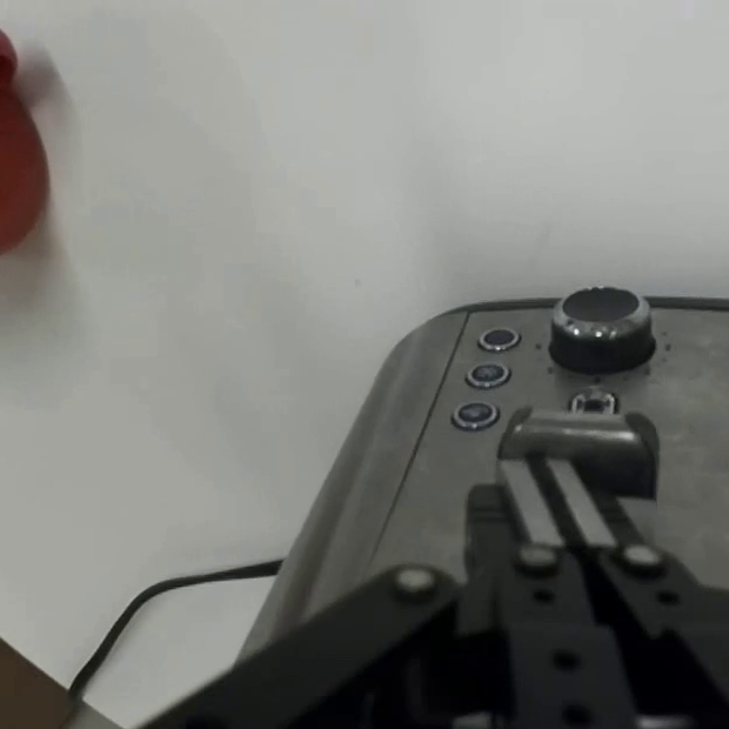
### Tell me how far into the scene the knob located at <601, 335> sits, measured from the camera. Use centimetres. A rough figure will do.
22 cm

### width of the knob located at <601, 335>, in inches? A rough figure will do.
1 in

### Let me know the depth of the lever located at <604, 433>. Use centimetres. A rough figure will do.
18 cm

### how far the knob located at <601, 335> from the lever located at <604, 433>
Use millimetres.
50 mm

